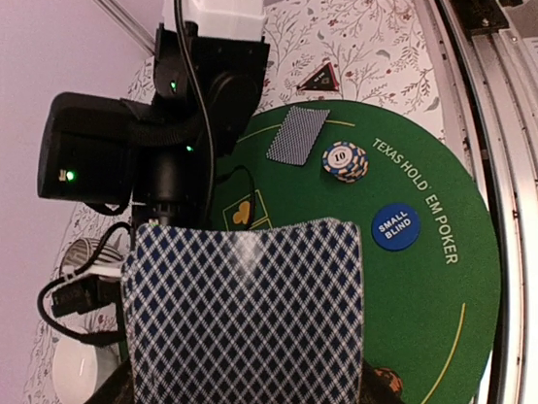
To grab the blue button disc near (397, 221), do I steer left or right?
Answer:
For the blue button disc near (397, 221), it's right.
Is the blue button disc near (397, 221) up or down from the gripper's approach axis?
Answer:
You'd move down.
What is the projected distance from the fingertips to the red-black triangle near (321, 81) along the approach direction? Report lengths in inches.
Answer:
The red-black triangle near (321, 81) is 15.8 inches ahead.
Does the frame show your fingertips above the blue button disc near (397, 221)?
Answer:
No.
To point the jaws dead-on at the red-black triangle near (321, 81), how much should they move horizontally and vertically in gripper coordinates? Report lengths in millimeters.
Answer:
You'd move 106 millimeters right and 37 millimeters up.
